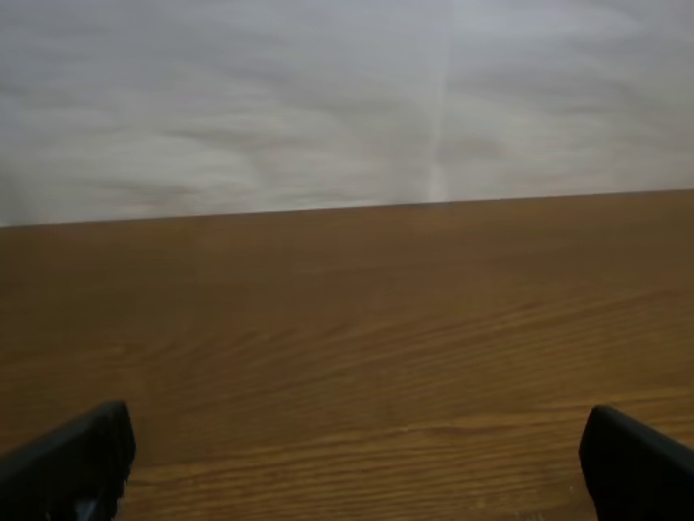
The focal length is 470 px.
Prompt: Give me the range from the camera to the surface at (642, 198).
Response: 728 mm

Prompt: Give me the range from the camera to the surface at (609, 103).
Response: 659 mm

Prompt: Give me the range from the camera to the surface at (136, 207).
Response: 605 mm

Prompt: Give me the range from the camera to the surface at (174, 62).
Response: 532 mm

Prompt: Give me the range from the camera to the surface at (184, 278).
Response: 488 mm

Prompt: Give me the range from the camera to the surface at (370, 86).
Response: 586 mm

